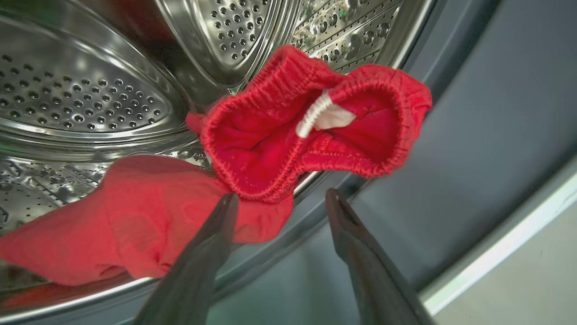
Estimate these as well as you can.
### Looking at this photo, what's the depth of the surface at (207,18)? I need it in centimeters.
26 centimeters.

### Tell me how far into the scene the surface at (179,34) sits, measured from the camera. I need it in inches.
10 inches.

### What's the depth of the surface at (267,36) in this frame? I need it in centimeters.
29 centimeters.

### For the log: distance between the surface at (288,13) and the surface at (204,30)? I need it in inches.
4 inches.

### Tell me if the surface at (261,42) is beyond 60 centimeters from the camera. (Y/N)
N.

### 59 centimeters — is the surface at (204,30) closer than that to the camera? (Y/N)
Y.

